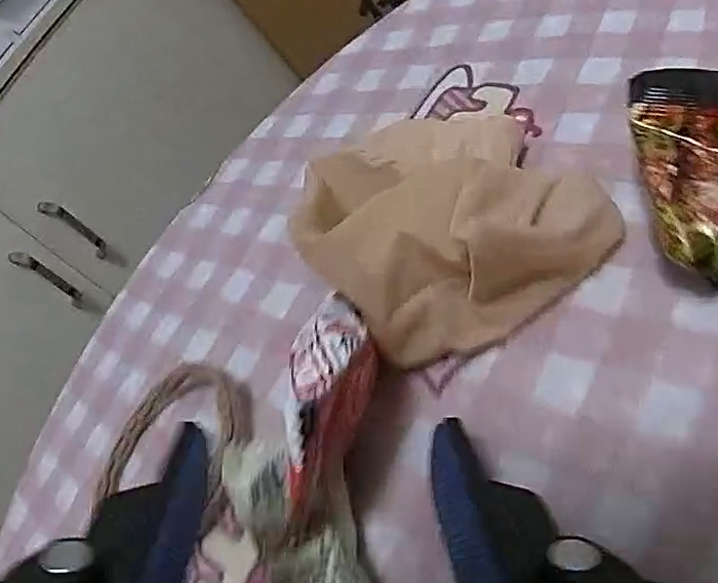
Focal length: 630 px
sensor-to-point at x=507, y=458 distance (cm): 12.8
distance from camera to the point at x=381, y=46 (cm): 25.3
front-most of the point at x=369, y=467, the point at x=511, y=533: point at x=511, y=533
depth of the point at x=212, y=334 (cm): 20.8
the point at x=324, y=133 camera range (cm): 23.8
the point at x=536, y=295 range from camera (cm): 14.2
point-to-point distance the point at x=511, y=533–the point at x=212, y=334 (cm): 14.2
